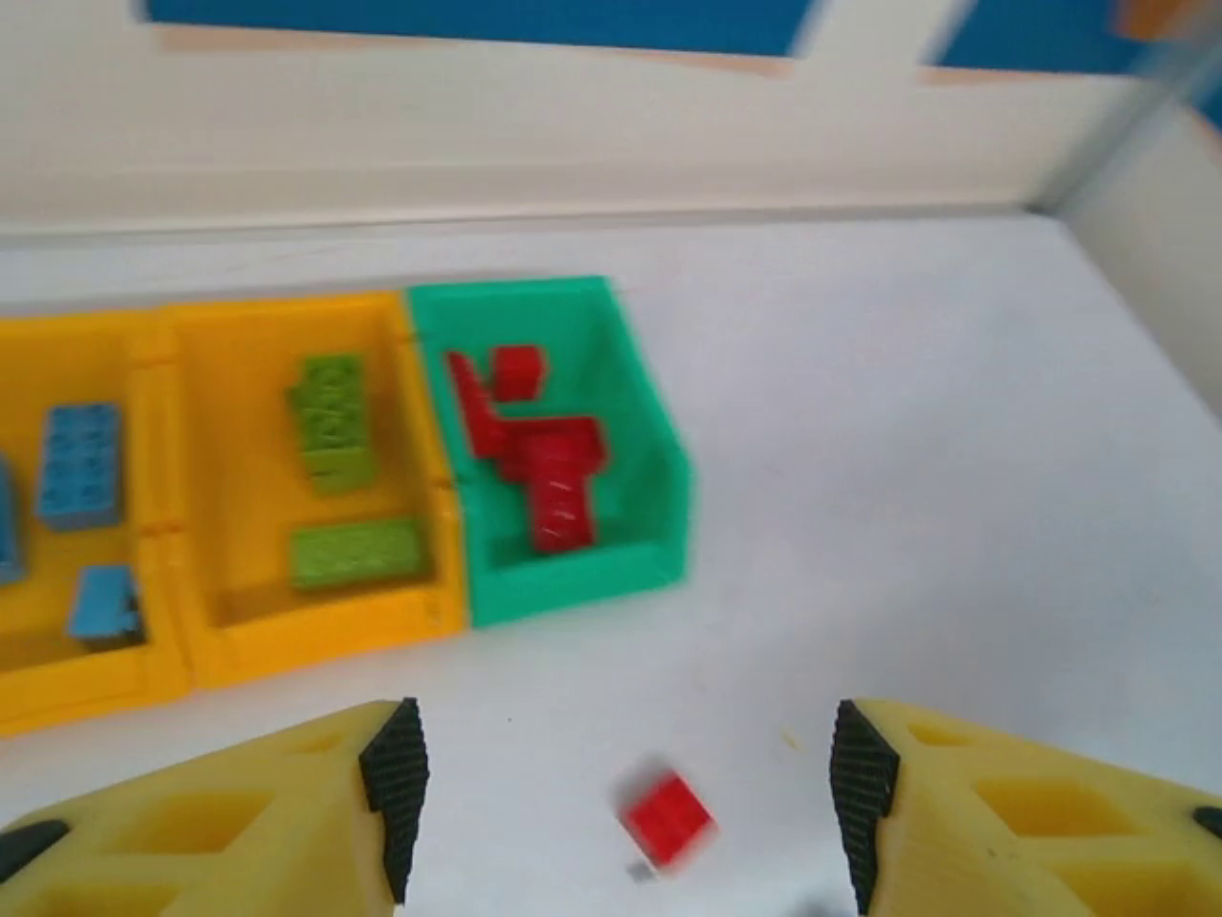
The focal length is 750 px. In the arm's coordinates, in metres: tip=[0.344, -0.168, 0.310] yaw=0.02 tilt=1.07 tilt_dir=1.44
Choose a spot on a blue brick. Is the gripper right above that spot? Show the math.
Blue brick: pixel (79, 488)
Spot straight below the gripper: (453, 900)
Offset right in the image ≈ -0.200 m
Offset up in the image ≈ 0.169 m
Image right, in the arm's axes = (cos(yaw), sin(yaw)) = (cos(0.02), sin(0.02)) = (1.000, 0.020)
Image up, in the arm's axes = (-sin(yaw), cos(yaw)) = (-0.020, 1.000)
Move = offset right × image right + offset up × image up = -0.200 × (1.000, 0.020) + 0.169 × (-0.020, 1.000) = (-0.203, 0.165) m
Goal = tip + move = (0.344, -0.168) + (-0.203, 0.165) = (0.141, -0.003) m
Distance to move = √((-0.203)² + 0.165²) = 0.262 m
Lined up (within 0.02 m)? 0.262 ≥ 0.02, so no
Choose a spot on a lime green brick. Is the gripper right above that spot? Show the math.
Lime green brick: pixel (384, 549)
Spot straight below the gripper: (453, 900)
Offset right in the image ≈ -0.054 m
Offset up in the image ≈ 0.159 m
Image right, in the arm's axes = (cos(yaw), sin(yaw)) = (cos(0.02), sin(0.02)) = (1.000, 0.020)
Image up, in the arm's axes = (-sin(yaw), cos(yaw)) = (-0.020, 1.000)
Move = offset right × image right + offset up × image up = -0.054 × (1.000, 0.020) + 0.159 × (-0.020, 1.000) = (-0.057, 0.158) m
Goal = tip + move = (0.344, -0.168) + (-0.057, 0.158) = (0.287, -0.010) m
Distance to move = √((-0.057)² + 0.158²) = 0.168 m
Lined up (within 0.02 m)? 0.168 ≥ 0.02, so no
